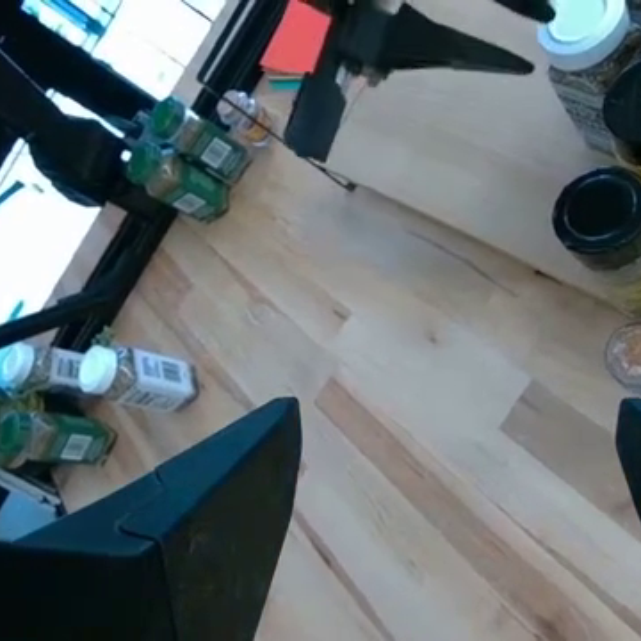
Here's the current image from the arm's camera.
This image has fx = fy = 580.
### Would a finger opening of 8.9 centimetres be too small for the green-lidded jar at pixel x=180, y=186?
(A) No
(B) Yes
(A) No

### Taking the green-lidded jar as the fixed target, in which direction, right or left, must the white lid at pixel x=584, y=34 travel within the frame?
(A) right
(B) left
(B) left

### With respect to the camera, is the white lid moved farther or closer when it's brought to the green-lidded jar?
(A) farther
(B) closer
(A) farther

